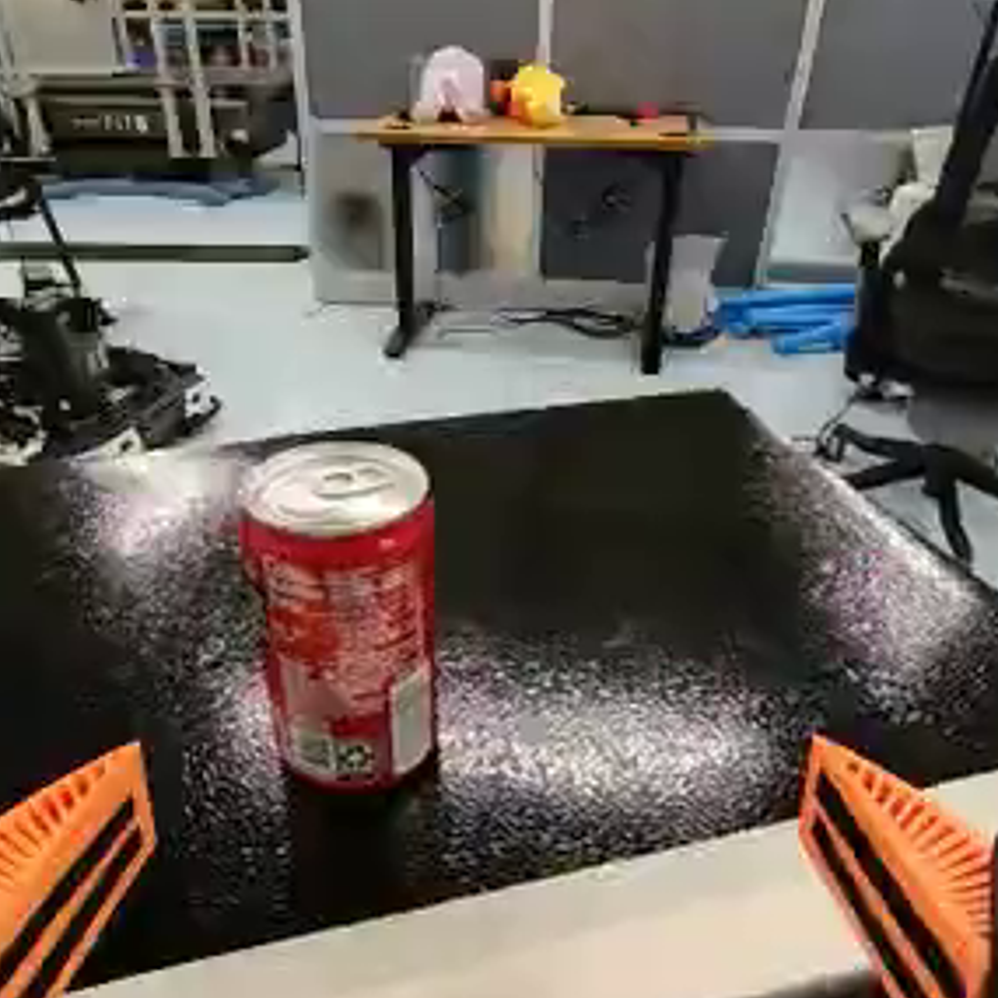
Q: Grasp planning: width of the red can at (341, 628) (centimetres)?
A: Somewhere near 5.1 centimetres.
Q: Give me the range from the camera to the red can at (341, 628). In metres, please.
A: Looks like 0.249 metres.
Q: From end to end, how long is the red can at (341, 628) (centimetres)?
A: That's around 11.5 centimetres.
